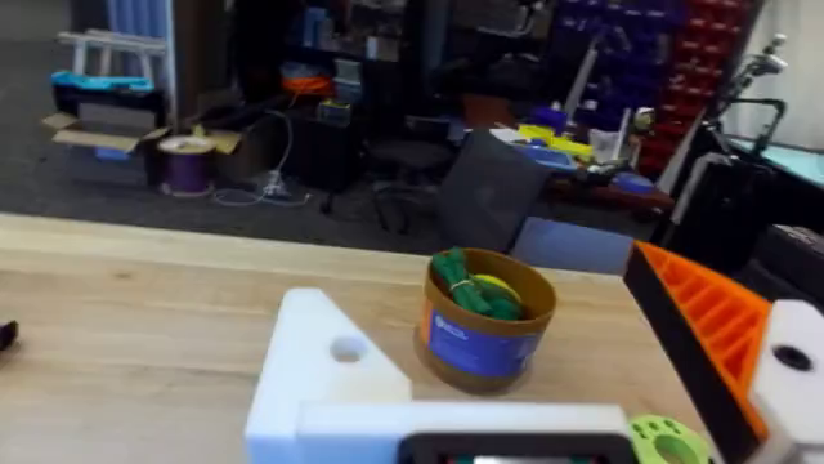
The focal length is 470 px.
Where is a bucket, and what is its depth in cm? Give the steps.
Pixel: (477, 348)
Opposite edges: (425, 294), (536, 347)
Apparent size = √((536 − 425)² + (347 − 294)²) = 123 px
Real size ≈ 12.0 cm
Distance = focal length × real size ÷ apparent size = 470 × 12.0 ÷ 123 = 45.9 cm
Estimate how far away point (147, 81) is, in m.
2.94
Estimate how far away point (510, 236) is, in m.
1.31
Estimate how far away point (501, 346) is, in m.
0.44
